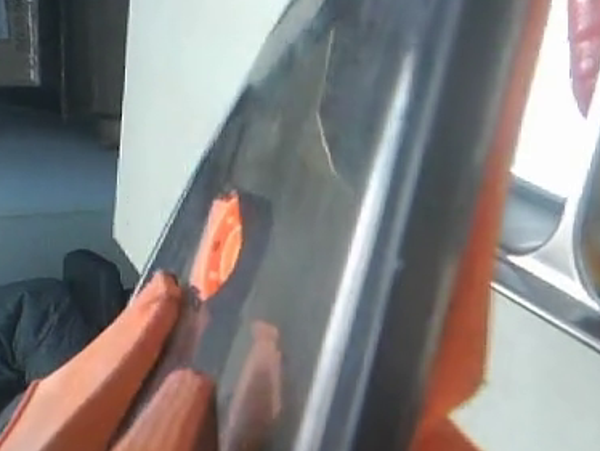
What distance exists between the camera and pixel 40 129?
212.6 cm

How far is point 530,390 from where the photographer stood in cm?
31.4

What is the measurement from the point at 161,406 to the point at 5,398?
98.4cm

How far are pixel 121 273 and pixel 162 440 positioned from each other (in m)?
0.880

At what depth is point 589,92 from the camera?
0.839 feet

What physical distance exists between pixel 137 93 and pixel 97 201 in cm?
92.8

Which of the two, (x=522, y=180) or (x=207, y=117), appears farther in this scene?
(x=207, y=117)

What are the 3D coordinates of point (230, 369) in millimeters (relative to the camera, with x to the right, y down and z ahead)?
(-10, 21, 114)

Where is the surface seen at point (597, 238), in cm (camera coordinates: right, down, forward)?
(8.6, 0.4, 23.2)

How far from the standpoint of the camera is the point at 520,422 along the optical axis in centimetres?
32.0

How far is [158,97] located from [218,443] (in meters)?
0.659

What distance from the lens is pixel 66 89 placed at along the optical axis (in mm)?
1951

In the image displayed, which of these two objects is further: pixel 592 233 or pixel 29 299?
pixel 29 299

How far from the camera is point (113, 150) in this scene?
79.86 inches

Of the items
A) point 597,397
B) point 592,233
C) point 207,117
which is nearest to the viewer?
point 592,233

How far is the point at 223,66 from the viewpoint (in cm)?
59.1

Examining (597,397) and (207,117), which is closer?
(597,397)

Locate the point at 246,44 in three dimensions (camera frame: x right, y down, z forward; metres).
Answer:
(-0.038, -0.127, 0.553)

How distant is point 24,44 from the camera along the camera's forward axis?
1904 mm

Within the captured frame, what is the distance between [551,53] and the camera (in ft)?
0.989

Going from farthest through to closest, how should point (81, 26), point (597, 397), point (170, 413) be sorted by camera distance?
1. point (81, 26)
2. point (597, 397)
3. point (170, 413)

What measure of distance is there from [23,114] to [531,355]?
212.3 centimetres
